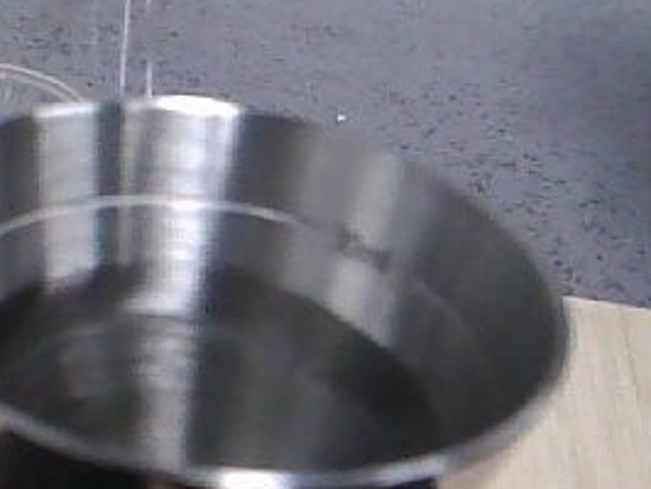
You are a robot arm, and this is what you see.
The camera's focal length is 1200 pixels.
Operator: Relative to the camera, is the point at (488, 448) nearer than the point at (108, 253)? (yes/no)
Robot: Yes.
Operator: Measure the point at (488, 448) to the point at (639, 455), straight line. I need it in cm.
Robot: Roughly 21.0 centimetres.
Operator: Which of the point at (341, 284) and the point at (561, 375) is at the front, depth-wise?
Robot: The point at (561, 375) is nearer the lens.
